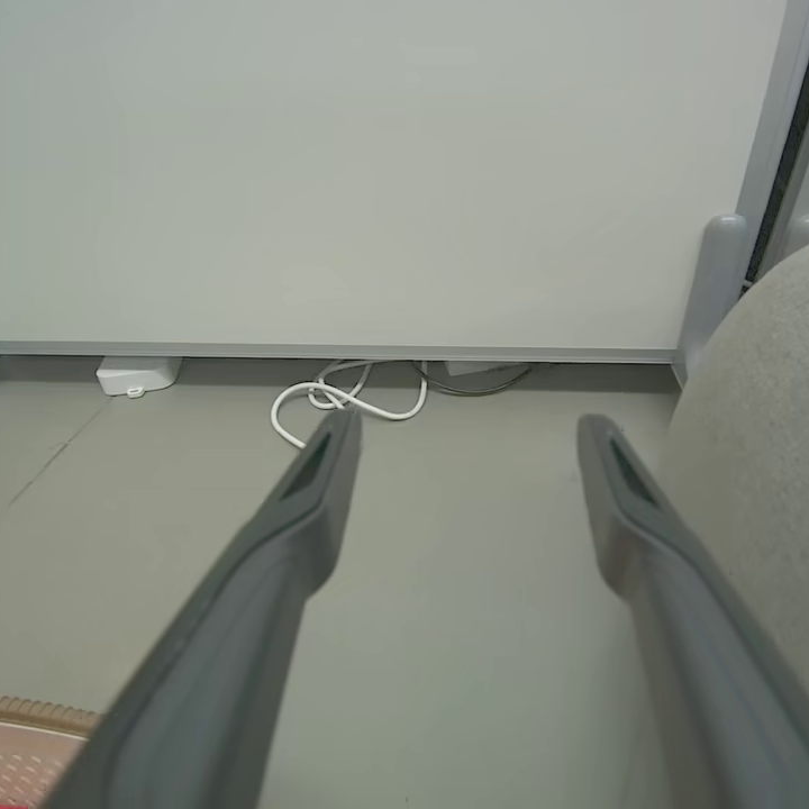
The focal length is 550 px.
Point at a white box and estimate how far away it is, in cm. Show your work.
Location: (138, 375)
Endpoints: (97, 376), (176, 378)
Apparent size = sqrt((176 - 97)^2 + (378 - 376)^2) = 79 px
Real size ≈ 9.8 cm
Distance from the camera = focal length * real size / apparent size = 550 * 9.8 / 79 = 68.2 cm
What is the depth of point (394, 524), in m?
0.56
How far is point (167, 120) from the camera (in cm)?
51.1
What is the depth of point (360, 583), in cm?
50.4
